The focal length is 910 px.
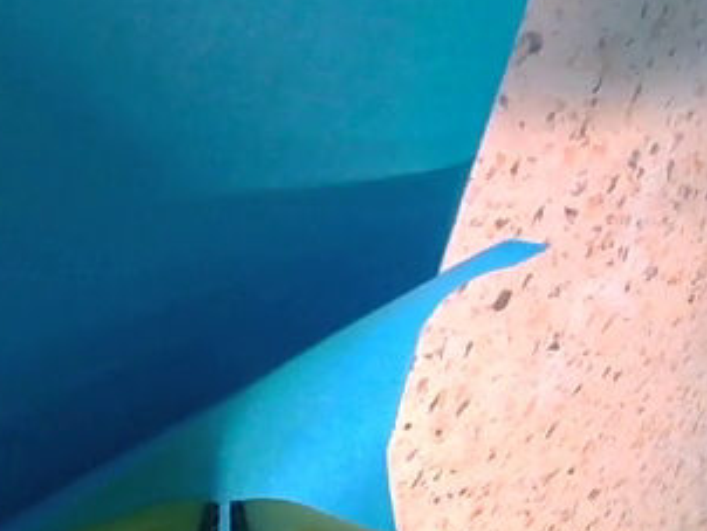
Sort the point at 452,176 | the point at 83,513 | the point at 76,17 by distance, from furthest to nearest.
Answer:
the point at 452,176 > the point at 83,513 > the point at 76,17

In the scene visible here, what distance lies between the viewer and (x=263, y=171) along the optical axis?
0.07 m

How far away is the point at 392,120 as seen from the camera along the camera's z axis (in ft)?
0.28

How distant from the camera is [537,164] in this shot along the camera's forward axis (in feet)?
0.38

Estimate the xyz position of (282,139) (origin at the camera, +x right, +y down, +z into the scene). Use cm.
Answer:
(-0.6, -1.1, 7.5)

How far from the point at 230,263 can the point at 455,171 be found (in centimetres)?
3.1

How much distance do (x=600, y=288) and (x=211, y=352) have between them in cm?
8.5

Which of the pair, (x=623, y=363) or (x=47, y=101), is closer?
(x=47, y=101)

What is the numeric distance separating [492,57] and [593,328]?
72mm

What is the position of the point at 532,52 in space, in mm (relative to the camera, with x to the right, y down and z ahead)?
(19, -23, 102)

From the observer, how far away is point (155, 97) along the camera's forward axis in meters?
0.06

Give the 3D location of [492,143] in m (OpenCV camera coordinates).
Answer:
(0.015, -0.014, 0.105)

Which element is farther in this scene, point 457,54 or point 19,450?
point 457,54

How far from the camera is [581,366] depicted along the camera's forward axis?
0.520 feet

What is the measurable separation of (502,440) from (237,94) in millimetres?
93

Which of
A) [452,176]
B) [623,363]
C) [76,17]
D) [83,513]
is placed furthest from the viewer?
[623,363]

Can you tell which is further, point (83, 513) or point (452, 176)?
point (452, 176)

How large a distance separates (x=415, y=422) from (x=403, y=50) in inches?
2.18

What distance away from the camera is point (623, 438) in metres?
0.20

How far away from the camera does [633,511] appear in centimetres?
22.9

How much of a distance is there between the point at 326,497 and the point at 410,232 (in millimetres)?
34

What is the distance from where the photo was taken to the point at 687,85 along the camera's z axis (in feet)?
0.46

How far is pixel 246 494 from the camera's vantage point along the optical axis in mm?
97
